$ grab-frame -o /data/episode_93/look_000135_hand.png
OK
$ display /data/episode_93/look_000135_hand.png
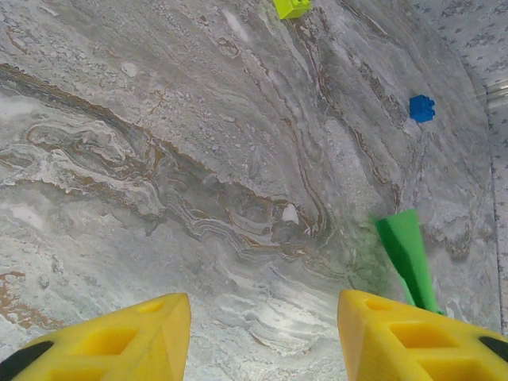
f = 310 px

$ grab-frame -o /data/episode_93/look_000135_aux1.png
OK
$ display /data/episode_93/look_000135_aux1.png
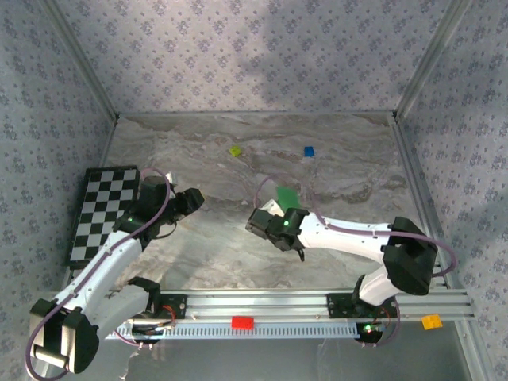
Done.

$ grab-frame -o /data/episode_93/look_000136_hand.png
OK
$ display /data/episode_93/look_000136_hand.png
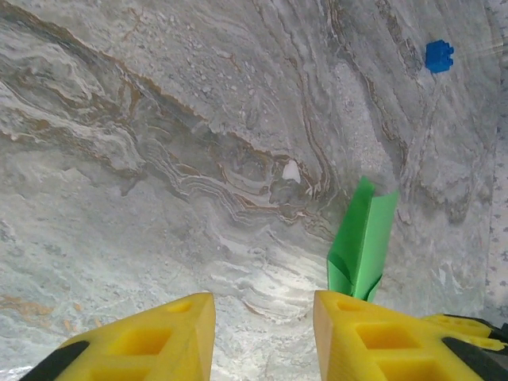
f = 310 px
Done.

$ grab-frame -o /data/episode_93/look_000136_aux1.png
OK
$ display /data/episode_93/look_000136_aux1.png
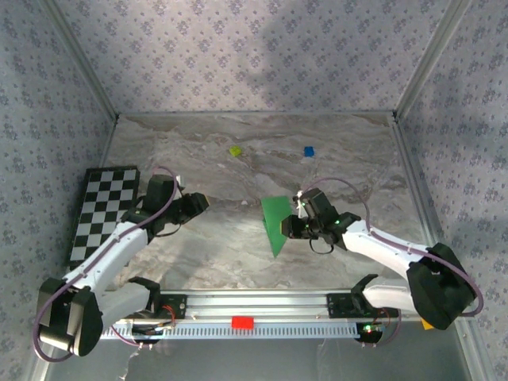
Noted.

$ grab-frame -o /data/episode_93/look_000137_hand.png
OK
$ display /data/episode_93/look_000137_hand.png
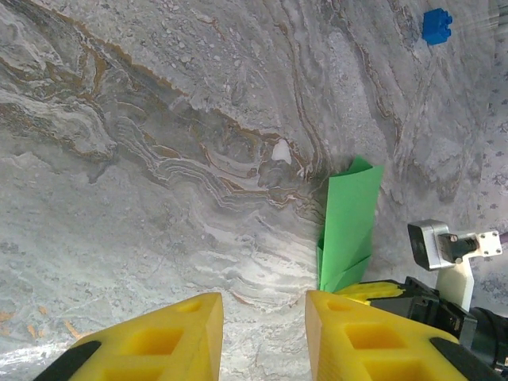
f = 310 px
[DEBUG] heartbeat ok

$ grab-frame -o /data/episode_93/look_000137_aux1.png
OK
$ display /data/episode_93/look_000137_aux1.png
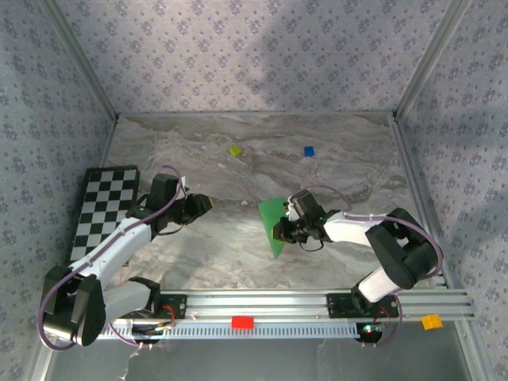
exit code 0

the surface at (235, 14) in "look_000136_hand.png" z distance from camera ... 9 inches
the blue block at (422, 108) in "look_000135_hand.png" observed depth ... 18 inches
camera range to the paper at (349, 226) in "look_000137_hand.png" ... 12 inches
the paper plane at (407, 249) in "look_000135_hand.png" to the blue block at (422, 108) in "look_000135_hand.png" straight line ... 9 inches
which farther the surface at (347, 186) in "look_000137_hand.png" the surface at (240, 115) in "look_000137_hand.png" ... the surface at (347, 186) in "look_000137_hand.png"
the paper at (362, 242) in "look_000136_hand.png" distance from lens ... 12 inches
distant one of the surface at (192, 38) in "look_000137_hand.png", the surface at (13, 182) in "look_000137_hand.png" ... the surface at (192, 38) in "look_000137_hand.png"
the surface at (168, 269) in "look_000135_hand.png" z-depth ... 9 inches
